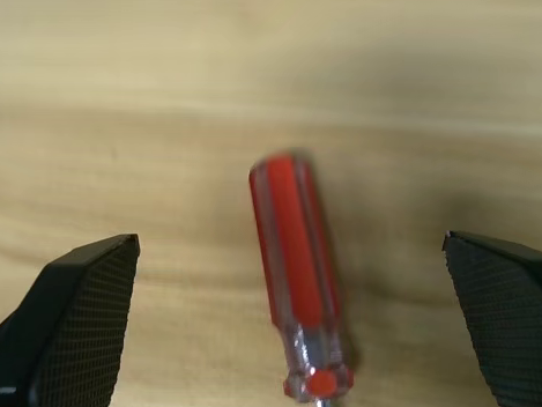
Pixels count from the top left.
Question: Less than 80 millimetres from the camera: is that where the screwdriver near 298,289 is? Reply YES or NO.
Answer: NO

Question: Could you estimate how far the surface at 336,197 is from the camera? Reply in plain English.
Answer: The depth of the surface at 336,197 is 18.1 centimetres.

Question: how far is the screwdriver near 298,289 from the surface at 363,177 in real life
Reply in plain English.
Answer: The surface at 363,177 and the screwdriver near 298,289 are 5.6 centimetres apart.

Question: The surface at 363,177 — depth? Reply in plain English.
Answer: Along the camera's viewing axis, the surface at 363,177 is 18.3 centimetres out.

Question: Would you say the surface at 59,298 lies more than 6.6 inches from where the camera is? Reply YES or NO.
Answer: NO

